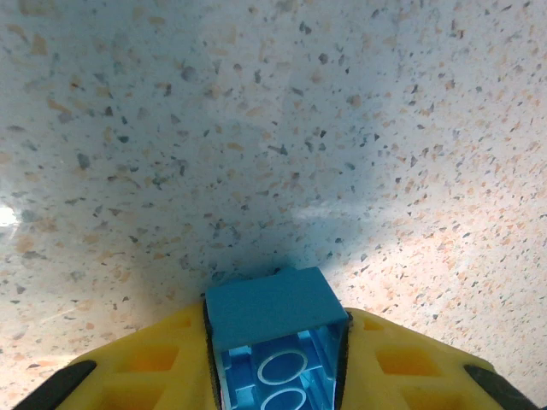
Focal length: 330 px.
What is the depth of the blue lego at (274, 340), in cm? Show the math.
Real size ≈ 2.9 cm
Edge pixels: (212, 344), (341, 337)
Apparent size = √((341 − 212)² + (344 − 337)²) = 129 px
Depth = focal length × real size ÷ apparent size = 330 × 2.9 ÷ 129 = 7.4 cm
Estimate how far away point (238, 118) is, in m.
0.073
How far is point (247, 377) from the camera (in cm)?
8.8
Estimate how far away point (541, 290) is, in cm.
18.0
